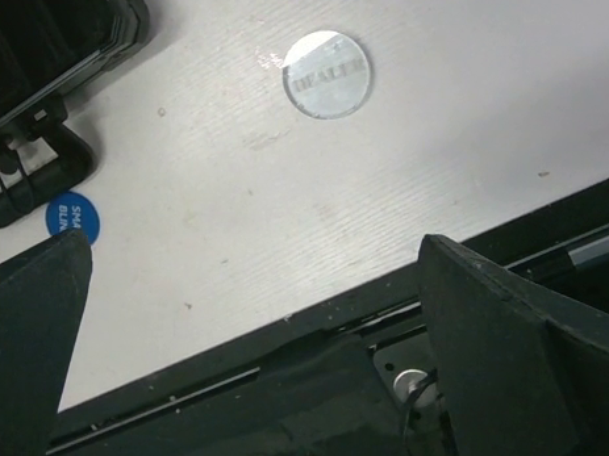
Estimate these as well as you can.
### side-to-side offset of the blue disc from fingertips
Left 149 millimeters.

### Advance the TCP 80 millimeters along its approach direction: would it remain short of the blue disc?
Yes.

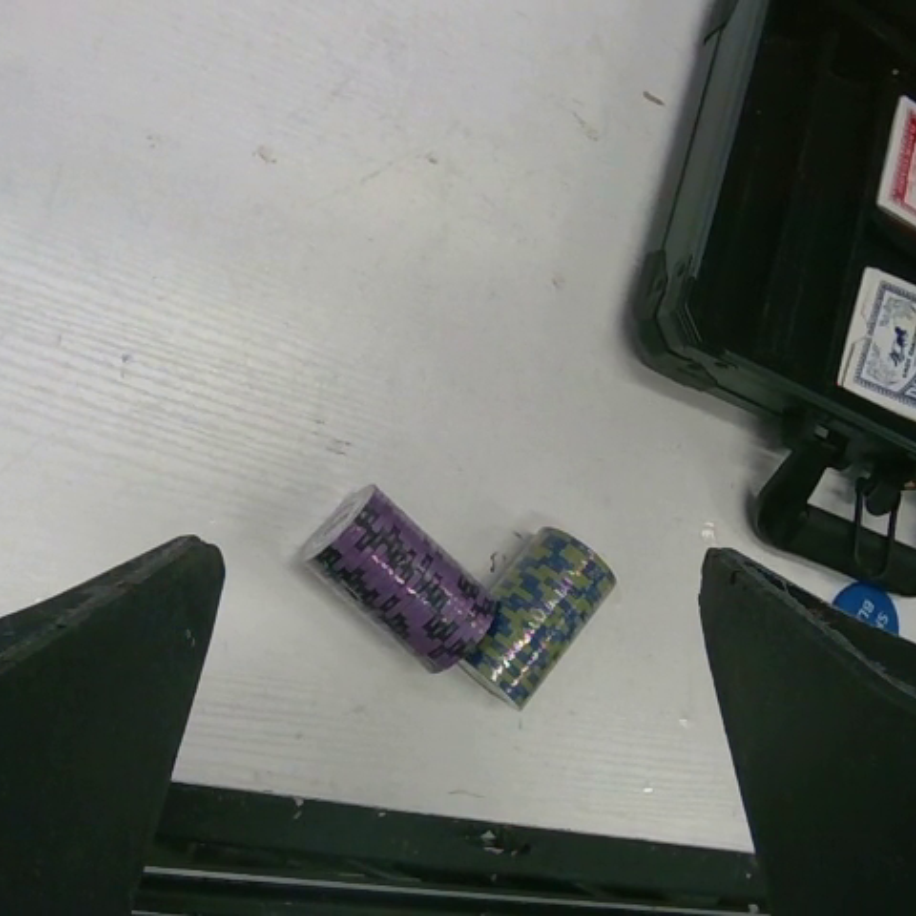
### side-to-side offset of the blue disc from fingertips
Right 208 millimeters.

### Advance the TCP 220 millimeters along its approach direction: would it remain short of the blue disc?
No.

